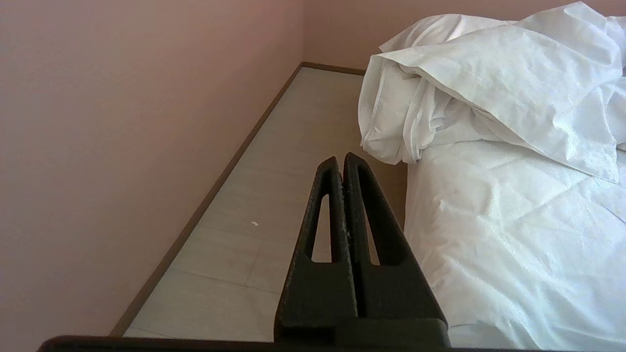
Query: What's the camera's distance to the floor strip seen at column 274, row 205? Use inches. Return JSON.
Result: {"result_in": 50.8}
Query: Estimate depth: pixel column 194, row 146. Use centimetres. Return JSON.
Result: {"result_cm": 109.2}
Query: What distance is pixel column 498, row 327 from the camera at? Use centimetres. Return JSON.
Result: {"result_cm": 40.3}
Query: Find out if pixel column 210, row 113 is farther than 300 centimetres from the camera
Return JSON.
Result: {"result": false}
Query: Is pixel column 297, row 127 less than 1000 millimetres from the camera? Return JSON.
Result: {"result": false}
